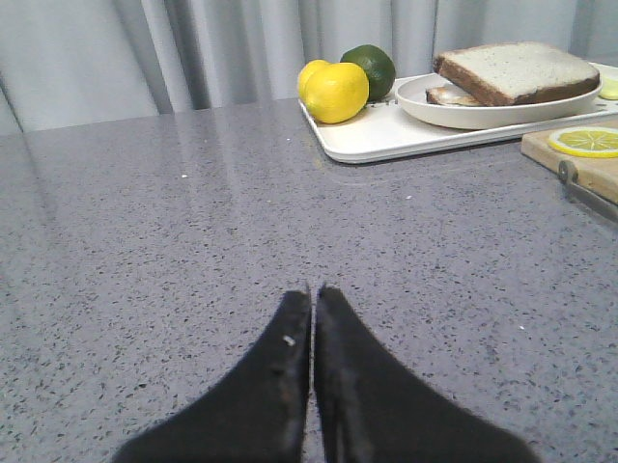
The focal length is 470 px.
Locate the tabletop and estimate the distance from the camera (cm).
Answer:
[193, 222], 34.9 cm

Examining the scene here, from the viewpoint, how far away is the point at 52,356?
23.4 cm

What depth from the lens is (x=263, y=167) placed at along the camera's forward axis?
440 millimetres

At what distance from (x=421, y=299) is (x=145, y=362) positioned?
5.34 inches

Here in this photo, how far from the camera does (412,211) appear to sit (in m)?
0.320

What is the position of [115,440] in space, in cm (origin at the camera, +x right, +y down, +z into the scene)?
(-7.5, 8.9, 18.4)

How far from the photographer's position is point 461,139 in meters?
0.416

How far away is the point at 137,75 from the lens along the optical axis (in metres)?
0.663

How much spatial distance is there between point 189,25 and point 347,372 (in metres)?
0.676

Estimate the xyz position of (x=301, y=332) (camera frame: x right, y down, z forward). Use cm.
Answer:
(-0.2, 2.5, 9.8)

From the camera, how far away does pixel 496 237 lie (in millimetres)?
279

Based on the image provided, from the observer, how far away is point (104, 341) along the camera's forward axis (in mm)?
239

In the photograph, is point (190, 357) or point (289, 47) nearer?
point (190, 357)

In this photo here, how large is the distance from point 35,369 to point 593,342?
0.826 feet

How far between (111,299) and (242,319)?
8.5cm

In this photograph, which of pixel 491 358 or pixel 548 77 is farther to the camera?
pixel 548 77

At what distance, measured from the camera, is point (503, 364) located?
196 millimetres

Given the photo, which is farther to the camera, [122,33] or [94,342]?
[122,33]
